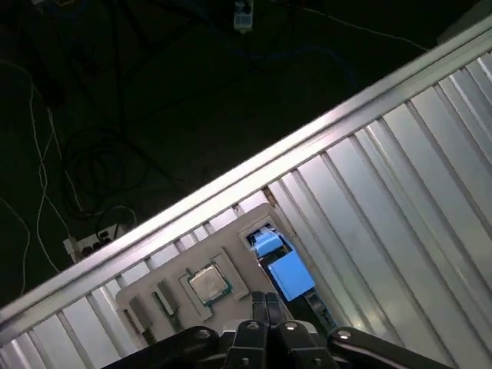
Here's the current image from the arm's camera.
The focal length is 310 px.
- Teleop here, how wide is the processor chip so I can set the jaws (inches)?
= 1.3
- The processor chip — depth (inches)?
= 13.0
